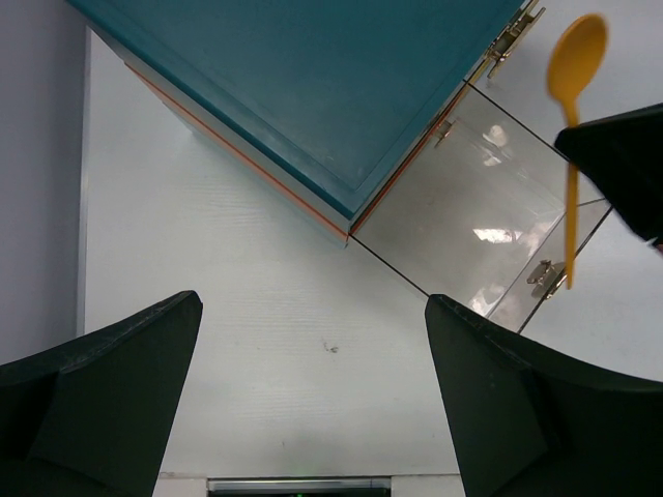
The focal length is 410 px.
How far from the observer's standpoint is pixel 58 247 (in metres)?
0.46

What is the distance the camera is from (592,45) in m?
0.21

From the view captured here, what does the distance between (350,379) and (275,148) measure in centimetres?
30.1

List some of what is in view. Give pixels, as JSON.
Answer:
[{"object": "pulled-out clear drawer", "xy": [466, 216]}]

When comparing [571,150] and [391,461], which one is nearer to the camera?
[571,150]

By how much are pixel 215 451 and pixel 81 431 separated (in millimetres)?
416

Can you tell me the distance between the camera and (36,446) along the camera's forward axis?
2.63 inches

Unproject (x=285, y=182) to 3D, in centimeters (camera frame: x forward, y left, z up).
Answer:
(27.7, 2.9, 4.9)

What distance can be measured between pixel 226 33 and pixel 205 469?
42.9 cm

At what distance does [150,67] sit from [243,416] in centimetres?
35.9

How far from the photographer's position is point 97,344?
92 mm

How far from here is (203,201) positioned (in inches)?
18.52

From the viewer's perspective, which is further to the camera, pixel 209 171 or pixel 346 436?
pixel 209 171

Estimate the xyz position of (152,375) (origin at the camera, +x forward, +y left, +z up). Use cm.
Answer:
(11.0, 4.8, -3.3)

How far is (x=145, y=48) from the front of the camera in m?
0.23

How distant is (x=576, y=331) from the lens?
0.45m

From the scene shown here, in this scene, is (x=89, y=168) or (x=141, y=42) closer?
(x=141, y=42)

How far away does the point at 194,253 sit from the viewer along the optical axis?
18.34 inches
